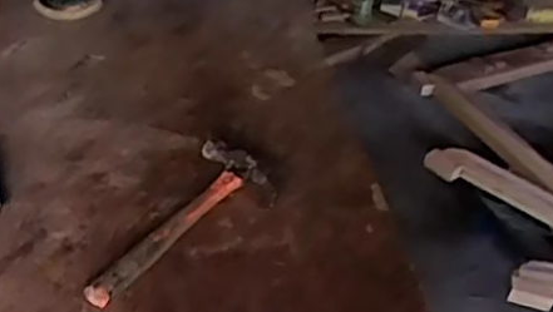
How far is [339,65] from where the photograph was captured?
2.491 metres

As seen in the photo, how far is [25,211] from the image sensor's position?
35.64 inches

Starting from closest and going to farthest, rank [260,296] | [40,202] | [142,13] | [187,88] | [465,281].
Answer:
[260,296]
[40,202]
[187,88]
[142,13]
[465,281]

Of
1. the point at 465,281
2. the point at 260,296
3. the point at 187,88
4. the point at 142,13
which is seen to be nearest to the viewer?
the point at 260,296

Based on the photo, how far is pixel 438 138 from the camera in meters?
2.243

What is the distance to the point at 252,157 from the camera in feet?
3.266

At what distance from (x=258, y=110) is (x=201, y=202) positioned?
8.76 inches

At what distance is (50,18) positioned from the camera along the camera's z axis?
48.49 inches

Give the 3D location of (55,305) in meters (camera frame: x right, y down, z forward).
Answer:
(-0.232, 0.157, 0.801)

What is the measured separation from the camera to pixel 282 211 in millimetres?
942

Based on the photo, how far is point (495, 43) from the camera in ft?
8.355

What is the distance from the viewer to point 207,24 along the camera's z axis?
1.281m

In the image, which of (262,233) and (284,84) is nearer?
(262,233)

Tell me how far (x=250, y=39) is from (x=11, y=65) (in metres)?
0.380

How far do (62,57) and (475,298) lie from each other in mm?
1137

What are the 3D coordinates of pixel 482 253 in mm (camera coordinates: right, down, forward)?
(471, 226, 1866)

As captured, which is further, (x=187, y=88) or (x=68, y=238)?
(x=187, y=88)

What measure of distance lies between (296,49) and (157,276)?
0.507 meters

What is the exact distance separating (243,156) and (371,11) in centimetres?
161.6

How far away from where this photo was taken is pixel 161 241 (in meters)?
0.857

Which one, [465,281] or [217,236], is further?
[465,281]

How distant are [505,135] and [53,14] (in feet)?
4.744

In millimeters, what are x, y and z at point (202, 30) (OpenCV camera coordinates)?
(-121, -205, 1270)
